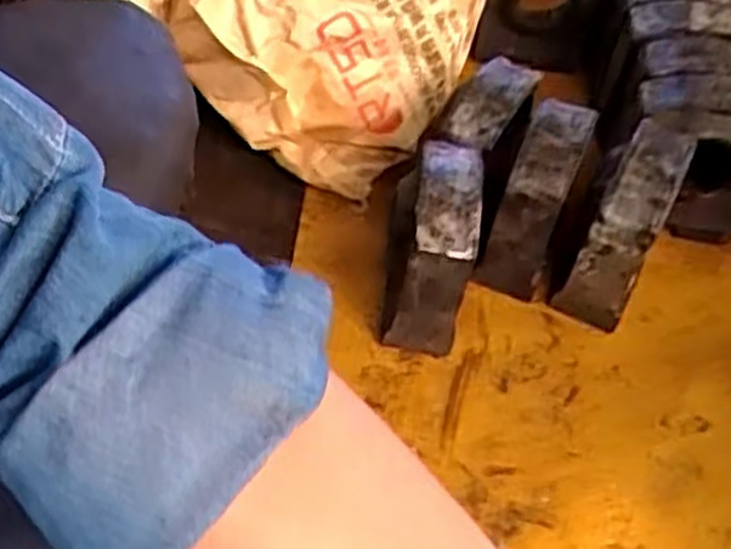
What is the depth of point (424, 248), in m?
0.988
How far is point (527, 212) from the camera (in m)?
1.041
